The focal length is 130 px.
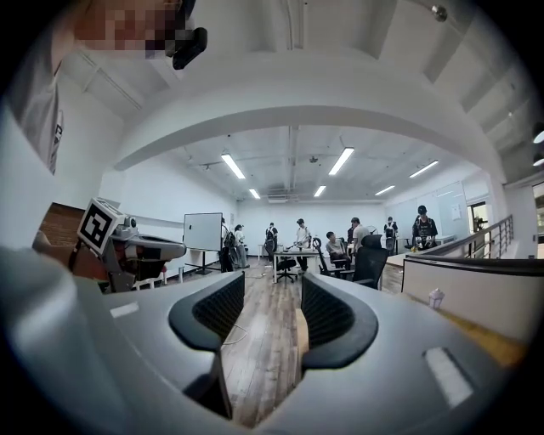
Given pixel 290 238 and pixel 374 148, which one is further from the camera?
pixel 290 238

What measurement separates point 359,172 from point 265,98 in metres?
5.130

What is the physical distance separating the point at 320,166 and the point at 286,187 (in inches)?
71.35

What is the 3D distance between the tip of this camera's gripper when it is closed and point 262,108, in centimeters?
112.7

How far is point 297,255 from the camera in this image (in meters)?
2.954

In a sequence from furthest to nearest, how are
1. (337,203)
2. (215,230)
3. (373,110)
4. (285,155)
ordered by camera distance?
(337,203) → (285,155) → (215,230) → (373,110)

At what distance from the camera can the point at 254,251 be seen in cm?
581.6

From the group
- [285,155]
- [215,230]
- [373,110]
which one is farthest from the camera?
[285,155]

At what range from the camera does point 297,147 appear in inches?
128.18

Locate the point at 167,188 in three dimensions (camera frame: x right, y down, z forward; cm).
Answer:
(-253.4, -59.8, 263.0)

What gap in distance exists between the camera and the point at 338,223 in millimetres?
5506

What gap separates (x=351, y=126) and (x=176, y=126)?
1.660m

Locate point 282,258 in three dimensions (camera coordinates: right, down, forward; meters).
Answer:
(0.316, 1.261, 3.366)

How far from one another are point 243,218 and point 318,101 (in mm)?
5766

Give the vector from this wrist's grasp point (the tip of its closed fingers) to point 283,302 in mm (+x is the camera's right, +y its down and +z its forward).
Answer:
(229, 1563, 1900)

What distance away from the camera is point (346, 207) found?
5.538m

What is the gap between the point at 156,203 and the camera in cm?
232.9

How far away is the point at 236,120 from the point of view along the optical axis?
36.63 inches

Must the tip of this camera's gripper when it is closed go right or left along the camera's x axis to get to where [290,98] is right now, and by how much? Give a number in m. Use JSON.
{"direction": "right", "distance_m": 0.160}

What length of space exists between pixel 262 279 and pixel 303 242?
5.088ft

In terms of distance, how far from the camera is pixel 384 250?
1136 mm

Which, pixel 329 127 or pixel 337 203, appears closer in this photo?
pixel 329 127

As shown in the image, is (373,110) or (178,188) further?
(178,188)

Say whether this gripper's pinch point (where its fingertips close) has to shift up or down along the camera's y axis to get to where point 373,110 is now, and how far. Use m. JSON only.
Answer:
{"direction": "up", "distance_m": 0.899}

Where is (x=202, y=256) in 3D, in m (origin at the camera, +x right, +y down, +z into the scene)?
(-2.186, 1.402, 3.711)

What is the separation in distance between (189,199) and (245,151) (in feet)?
7.049

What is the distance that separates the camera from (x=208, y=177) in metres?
4.290
